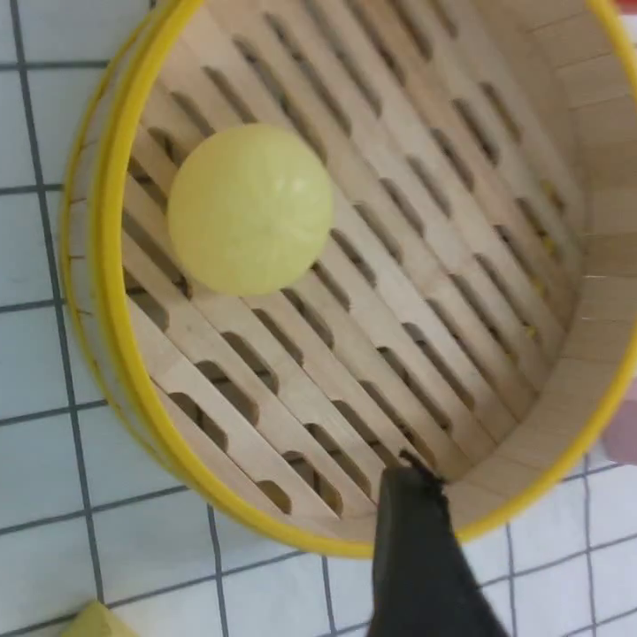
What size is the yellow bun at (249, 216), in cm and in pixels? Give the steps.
Physical size ≈ 5.8 cm
Opposite edges: (249, 125), (249, 295)
Apparent size = 295 − 125 = 170 px
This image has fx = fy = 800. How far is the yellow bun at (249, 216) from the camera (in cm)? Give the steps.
Depth = focal length × physical size / apparent size = 800 × 5.8 / 170 = 27.3 cm
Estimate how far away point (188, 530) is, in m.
0.340
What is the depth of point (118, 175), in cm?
24.4
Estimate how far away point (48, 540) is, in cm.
31.8
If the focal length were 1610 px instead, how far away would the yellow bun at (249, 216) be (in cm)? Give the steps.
Depth = focal length × physical size / apparent size = 1610 × 5.8 / 170 = 54.9 cm
